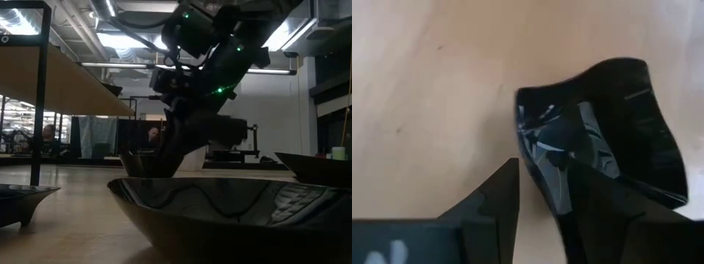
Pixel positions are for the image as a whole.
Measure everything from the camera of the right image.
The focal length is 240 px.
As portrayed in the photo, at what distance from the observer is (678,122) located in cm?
19.6

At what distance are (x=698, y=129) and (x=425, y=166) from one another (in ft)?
0.705

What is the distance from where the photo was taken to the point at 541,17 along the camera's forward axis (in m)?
0.149

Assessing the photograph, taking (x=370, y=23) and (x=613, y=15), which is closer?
(x=370, y=23)

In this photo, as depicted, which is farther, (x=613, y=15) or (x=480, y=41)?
(x=613, y=15)

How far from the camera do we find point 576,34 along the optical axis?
0.160 meters

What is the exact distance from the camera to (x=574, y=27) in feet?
0.525

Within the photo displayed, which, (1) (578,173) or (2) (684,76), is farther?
(2) (684,76)

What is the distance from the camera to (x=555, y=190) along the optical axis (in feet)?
0.349

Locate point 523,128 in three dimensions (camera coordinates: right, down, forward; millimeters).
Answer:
(-2, -2, 110)

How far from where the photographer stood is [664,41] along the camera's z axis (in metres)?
0.200

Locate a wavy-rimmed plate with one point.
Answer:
(613,124)

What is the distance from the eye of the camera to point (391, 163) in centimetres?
10.6

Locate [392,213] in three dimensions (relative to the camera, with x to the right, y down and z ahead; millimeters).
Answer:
(-61, 37, 104)

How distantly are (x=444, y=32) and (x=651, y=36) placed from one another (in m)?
0.161

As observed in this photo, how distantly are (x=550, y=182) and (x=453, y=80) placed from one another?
70 millimetres

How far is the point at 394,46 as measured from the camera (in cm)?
11.1

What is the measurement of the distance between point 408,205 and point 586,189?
0.080 meters
